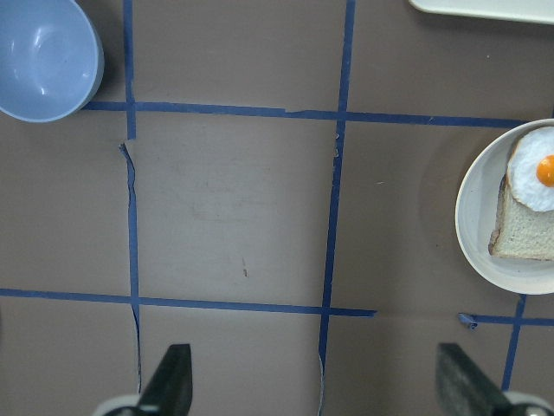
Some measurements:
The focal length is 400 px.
If the image were mistakenly rotated 180 degrees, which side of centre would the plate at (x=520, y=276) land on, right or left?
left
In a left-to-right scan of the image, is the plate at (x=520, y=276) met after or before the midpoint?
after
